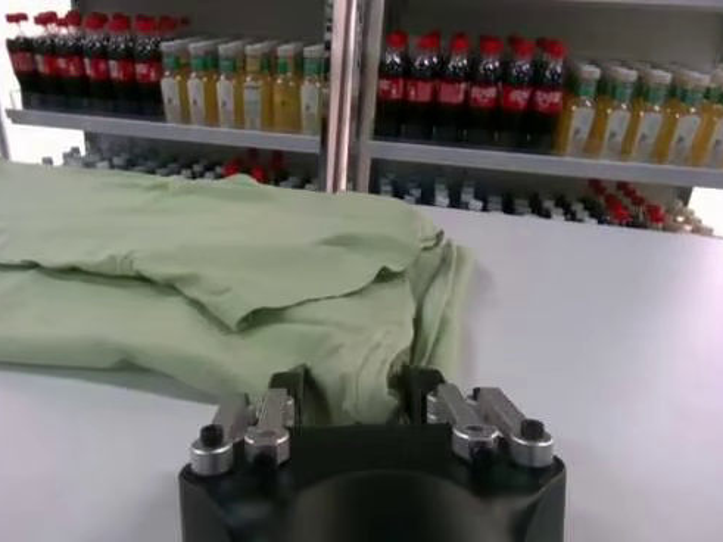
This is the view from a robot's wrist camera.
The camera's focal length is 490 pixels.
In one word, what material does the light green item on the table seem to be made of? Fabric
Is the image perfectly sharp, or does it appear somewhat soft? The image appears somewhat soft, with limited fine detail.
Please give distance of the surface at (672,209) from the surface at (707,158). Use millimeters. 226 millimeters
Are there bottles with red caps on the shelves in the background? Yes, there are bottles with red caps on the shelves.
